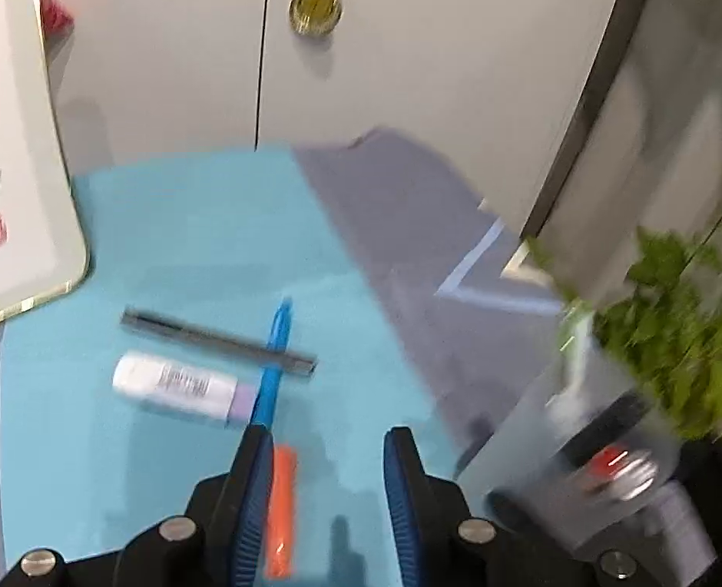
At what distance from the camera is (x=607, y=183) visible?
2.614 feet

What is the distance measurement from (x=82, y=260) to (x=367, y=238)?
209 millimetres

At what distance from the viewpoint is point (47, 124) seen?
0.23 metres

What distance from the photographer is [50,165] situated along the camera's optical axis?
241 millimetres

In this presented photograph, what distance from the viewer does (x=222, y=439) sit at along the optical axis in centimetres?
22.9

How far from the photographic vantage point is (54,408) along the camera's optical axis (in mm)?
217

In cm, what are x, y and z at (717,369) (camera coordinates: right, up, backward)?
(46.4, -8.9, -47.7)

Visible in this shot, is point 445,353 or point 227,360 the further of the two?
point 445,353

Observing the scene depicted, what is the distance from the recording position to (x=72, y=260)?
0.27m

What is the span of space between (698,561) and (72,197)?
464mm

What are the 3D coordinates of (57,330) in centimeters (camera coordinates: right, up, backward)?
(-19.0, -2.1, -25.1)

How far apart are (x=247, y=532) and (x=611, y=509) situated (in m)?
0.14

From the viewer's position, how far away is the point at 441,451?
0.809ft

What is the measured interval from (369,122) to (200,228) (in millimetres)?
384

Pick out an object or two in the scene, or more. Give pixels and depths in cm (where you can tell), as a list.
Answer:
- thin black stick (212,339): 26.3 cm
- blue mat (150,251): 31.2 cm
- orange pen (281,512)
- blue pen (269,390): 24.7 cm
- white eraser (177,387): 22.6 cm

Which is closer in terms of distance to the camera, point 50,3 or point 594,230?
point 50,3

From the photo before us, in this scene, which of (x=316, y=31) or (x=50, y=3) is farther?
(x=316, y=31)

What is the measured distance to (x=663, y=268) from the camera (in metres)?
0.48
